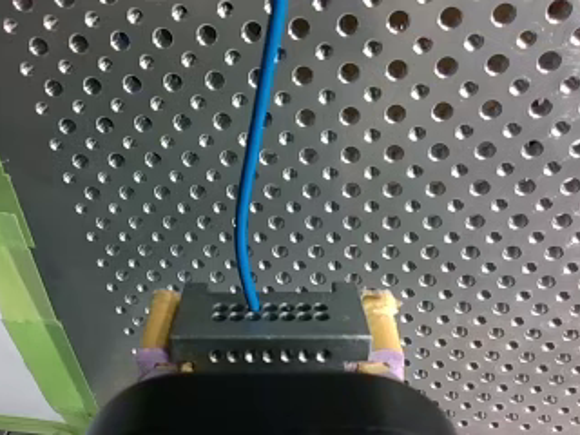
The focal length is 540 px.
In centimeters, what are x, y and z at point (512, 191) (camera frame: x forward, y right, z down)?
(26.6, 10.5, -1.2)

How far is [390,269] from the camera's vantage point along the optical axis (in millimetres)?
302

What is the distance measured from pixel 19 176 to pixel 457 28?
232 millimetres

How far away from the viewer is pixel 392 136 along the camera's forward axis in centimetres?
25.6

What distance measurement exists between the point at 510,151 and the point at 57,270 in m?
0.265

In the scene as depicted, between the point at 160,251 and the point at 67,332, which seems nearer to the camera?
the point at 160,251

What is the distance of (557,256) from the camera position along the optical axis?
287mm

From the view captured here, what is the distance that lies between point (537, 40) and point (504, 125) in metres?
0.038

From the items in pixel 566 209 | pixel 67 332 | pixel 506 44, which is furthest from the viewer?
pixel 67 332

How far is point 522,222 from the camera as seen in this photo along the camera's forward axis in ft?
0.912

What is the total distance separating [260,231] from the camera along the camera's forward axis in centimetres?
29.6

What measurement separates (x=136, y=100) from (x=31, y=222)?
0.111m

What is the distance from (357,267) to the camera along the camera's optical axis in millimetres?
305

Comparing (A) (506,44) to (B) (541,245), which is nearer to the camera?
(A) (506,44)

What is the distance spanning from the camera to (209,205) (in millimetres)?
290

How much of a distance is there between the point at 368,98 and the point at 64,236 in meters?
0.192

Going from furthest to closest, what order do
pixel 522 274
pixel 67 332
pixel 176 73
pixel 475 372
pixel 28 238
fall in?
1. pixel 67 332
2. pixel 475 372
3. pixel 28 238
4. pixel 522 274
5. pixel 176 73

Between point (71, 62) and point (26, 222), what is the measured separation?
110 mm

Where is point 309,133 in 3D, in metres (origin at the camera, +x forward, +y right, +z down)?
(0.259, 0.009, -0.040)

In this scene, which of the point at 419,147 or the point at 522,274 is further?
the point at 522,274

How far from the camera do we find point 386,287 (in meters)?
0.311

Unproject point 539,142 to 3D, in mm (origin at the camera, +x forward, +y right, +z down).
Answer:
(251, 111, -33)

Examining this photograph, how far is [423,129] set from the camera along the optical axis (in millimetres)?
254
